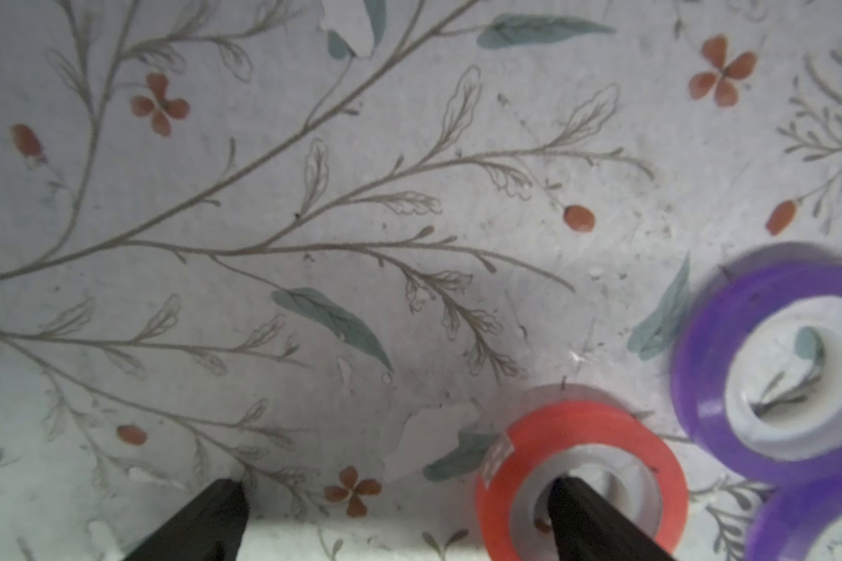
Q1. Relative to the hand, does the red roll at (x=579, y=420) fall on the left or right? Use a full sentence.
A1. Relative to the gripper, the red roll at (x=579, y=420) is on the right.

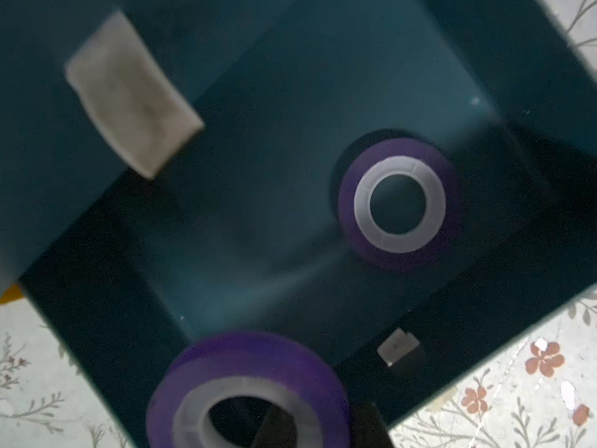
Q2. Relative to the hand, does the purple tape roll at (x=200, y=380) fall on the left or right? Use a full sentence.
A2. Relative to the gripper, the purple tape roll at (x=200, y=380) is on the left.

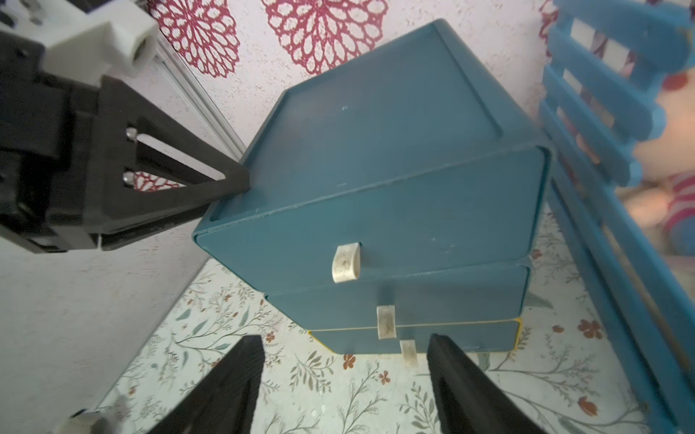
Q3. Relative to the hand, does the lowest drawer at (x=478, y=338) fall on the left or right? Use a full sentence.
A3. Relative to the gripper, the lowest drawer at (x=478, y=338) is on the right.

